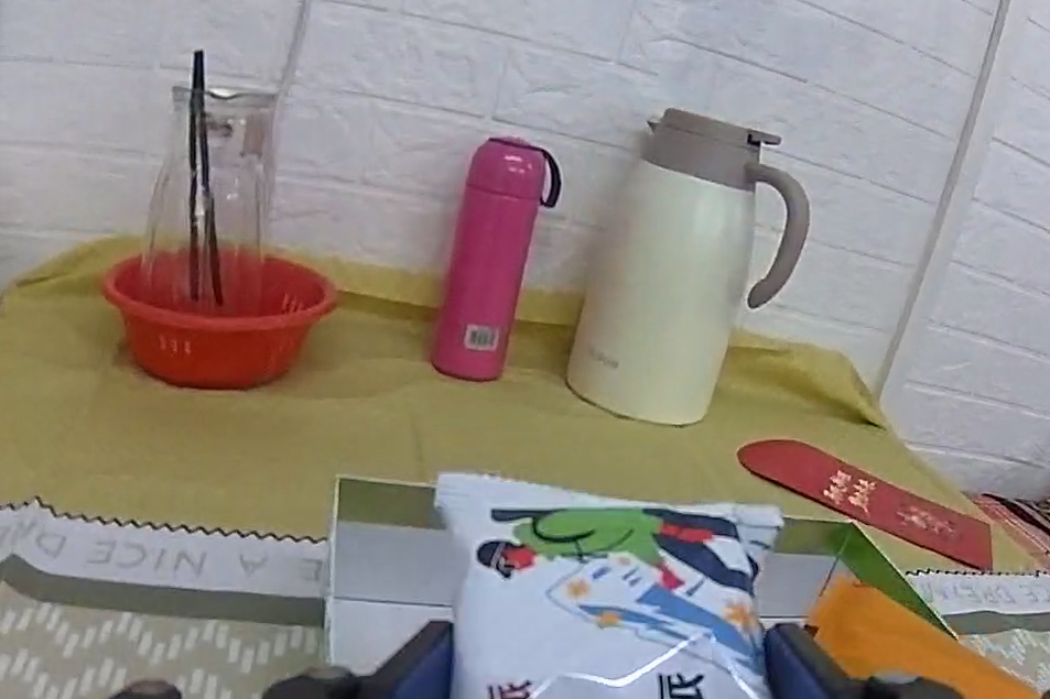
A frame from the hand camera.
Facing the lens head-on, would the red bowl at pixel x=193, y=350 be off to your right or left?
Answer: right
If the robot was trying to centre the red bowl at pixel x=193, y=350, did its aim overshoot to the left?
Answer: no
